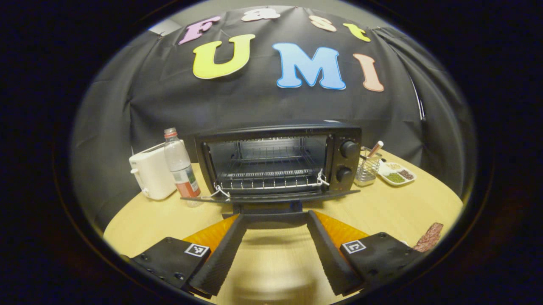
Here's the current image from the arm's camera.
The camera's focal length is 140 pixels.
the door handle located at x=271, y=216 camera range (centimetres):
14
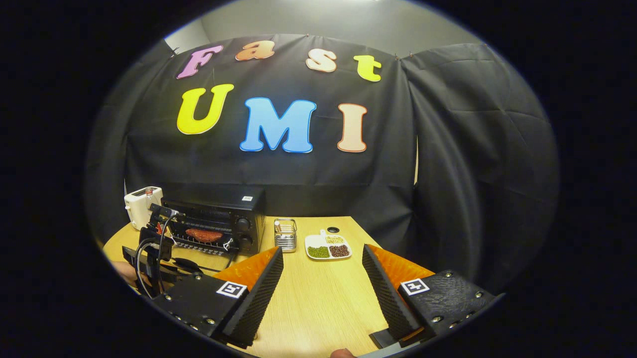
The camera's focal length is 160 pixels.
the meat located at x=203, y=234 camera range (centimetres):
37
